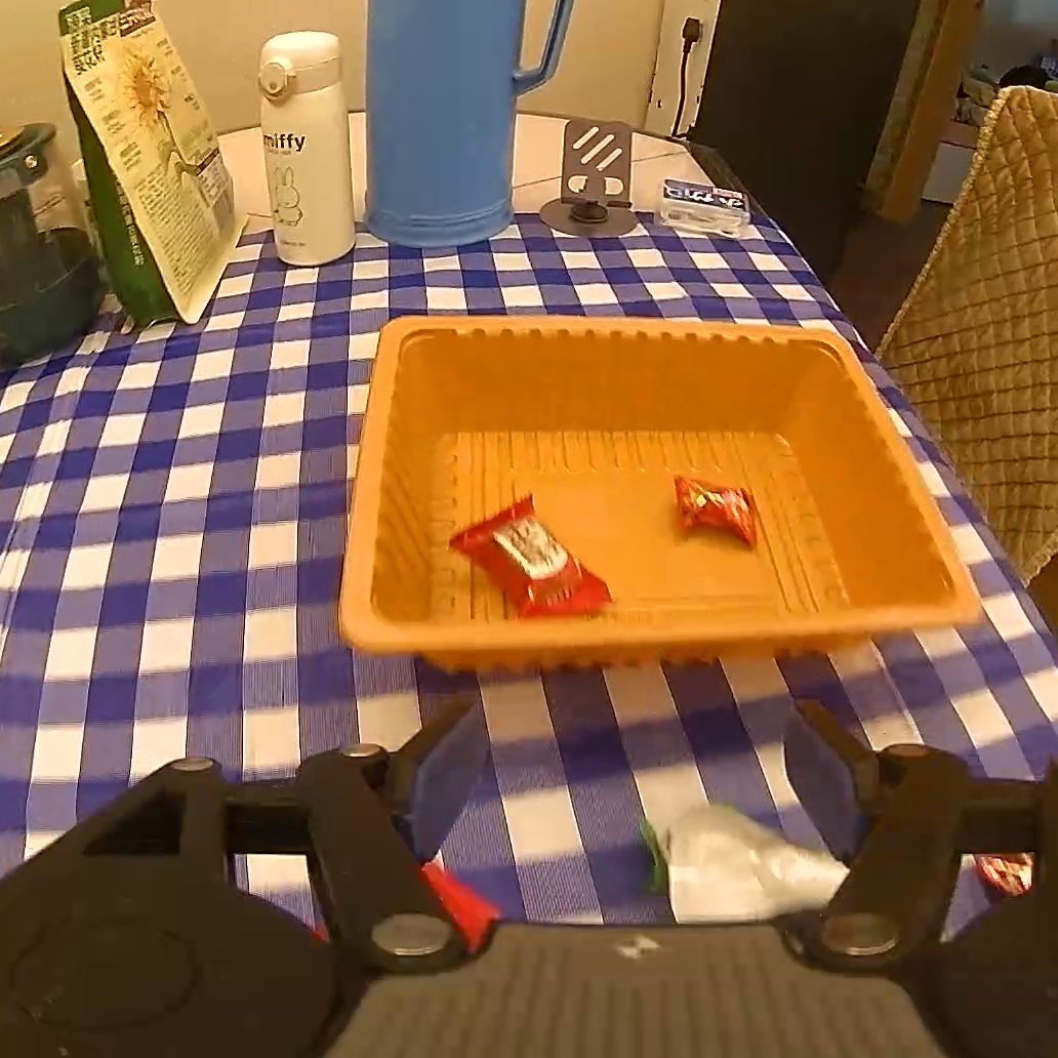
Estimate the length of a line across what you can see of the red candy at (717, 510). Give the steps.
Real span: about 4.3 cm
Edges: (678, 502), (755, 519)
Apparent span = sqrt((755 - 678)^2 + (519 - 502)^2) = 79 px
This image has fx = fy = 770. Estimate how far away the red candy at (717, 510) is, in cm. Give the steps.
Depth = focal length * real span / apparent span = 770 * 4.3 / 79 = 41.9 cm
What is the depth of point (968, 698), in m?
0.363
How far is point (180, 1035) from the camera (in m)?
0.042
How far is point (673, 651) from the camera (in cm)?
34.0
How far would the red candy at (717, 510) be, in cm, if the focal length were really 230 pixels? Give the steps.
Depth = focal length * real span / apparent span = 230 * 4.3 / 79 = 12.5 cm
